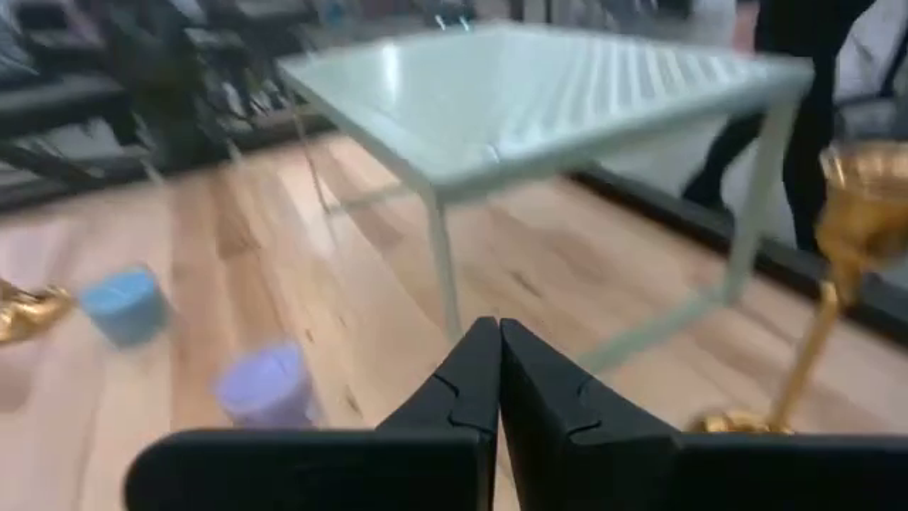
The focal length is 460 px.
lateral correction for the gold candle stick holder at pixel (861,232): Right.
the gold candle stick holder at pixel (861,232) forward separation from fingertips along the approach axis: 3.3 centimetres.
